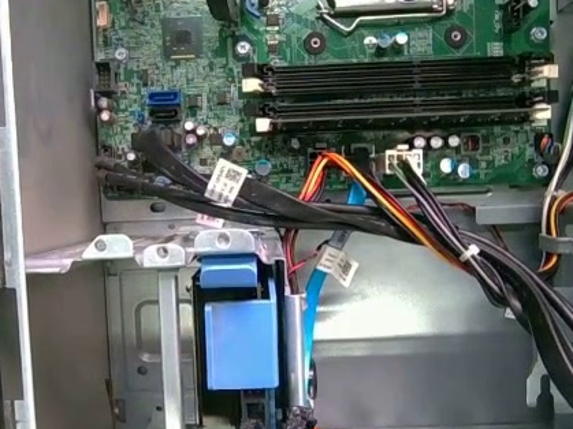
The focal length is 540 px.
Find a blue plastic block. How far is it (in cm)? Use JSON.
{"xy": [238, 327], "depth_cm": 15.8}
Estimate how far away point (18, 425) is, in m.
0.152
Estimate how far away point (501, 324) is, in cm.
31.1
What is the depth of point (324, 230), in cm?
26.5
